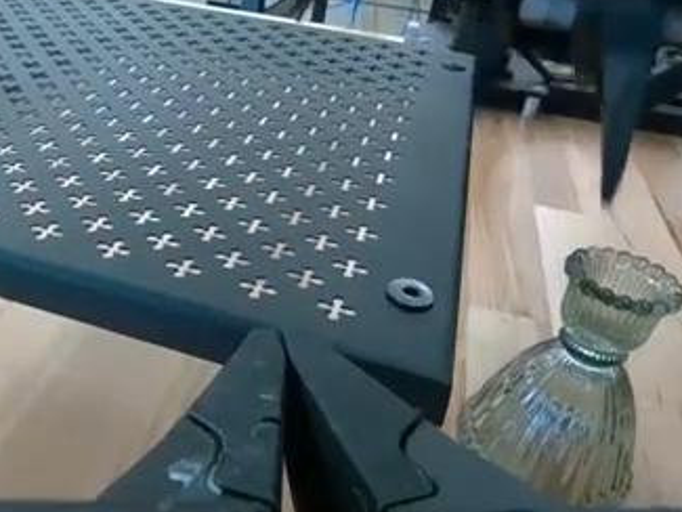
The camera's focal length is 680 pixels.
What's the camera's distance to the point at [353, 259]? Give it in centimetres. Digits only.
15.3

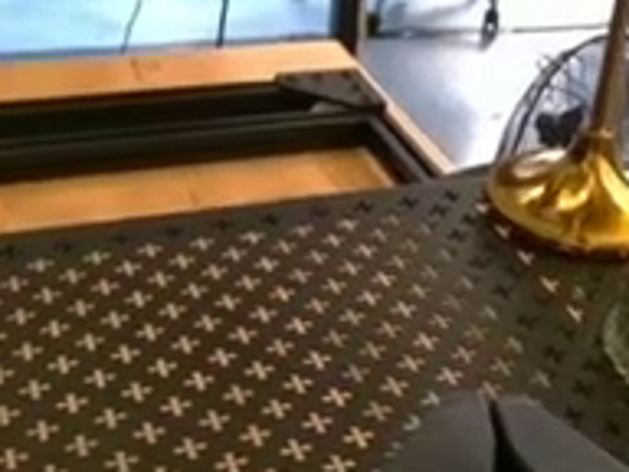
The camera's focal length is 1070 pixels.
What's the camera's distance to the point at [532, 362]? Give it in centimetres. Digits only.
28.8

